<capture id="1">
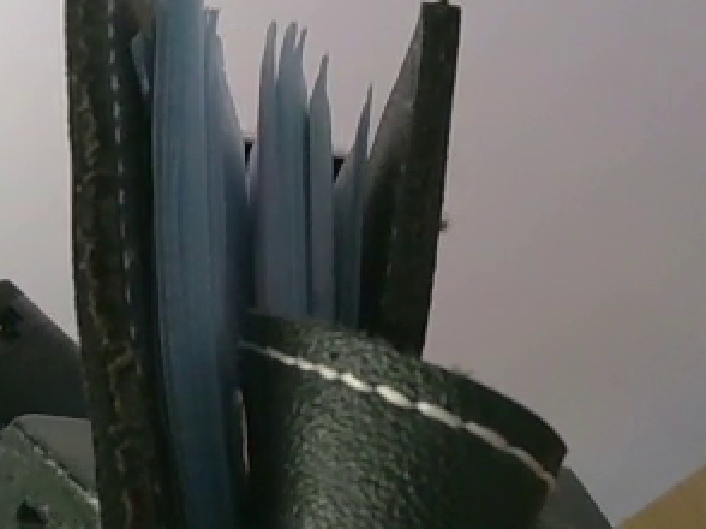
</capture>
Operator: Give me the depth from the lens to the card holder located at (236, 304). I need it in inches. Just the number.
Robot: 3.0
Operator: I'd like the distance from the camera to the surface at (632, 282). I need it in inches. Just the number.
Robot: 27.7
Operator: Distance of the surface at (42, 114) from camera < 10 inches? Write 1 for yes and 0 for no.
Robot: 0
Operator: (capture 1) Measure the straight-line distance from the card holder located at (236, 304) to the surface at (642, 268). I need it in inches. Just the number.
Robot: 26.1
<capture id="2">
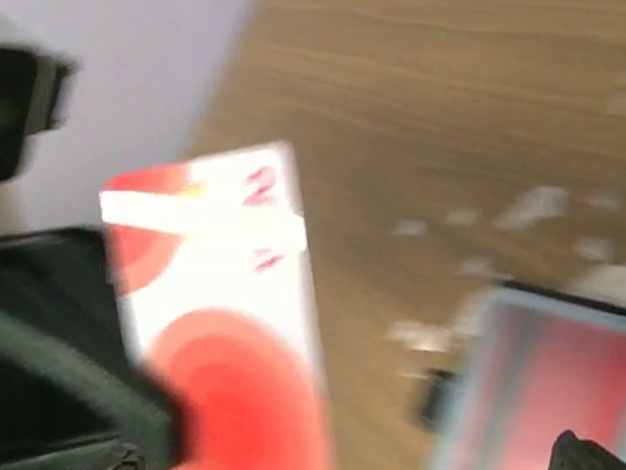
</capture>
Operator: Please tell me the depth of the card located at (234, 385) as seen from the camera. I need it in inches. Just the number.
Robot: 5.6
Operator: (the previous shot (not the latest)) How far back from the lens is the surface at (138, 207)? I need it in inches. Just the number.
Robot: 2.9
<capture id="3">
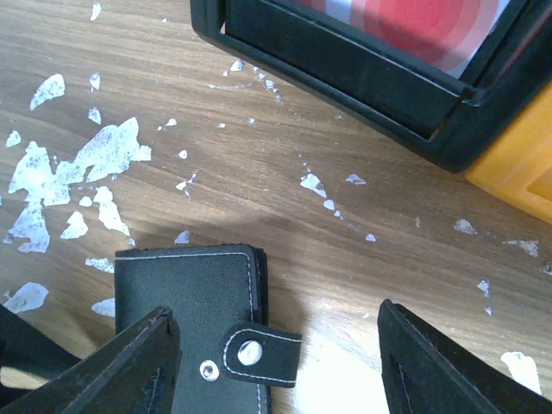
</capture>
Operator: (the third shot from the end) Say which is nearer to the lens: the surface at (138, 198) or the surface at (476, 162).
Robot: surface at (138, 198)
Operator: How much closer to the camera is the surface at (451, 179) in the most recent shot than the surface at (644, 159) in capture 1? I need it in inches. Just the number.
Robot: 21.6
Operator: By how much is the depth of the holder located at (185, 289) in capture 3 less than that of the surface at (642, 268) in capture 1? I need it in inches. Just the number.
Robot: 21.9
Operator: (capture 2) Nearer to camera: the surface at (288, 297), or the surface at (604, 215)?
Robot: surface at (288, 297)
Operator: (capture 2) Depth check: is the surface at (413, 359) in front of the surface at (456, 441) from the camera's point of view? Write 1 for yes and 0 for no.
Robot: 0
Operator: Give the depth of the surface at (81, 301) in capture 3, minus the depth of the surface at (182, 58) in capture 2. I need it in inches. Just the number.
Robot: -18.7
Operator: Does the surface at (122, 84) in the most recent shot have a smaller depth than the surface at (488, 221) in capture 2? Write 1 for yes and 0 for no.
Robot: 1
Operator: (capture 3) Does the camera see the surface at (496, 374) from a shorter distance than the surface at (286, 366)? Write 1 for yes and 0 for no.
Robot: 1
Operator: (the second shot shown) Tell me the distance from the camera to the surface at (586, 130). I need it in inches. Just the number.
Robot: 10.3
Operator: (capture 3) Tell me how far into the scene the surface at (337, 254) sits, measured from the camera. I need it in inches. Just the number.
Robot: 6.0
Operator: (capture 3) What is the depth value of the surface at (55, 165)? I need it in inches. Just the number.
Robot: 7.4
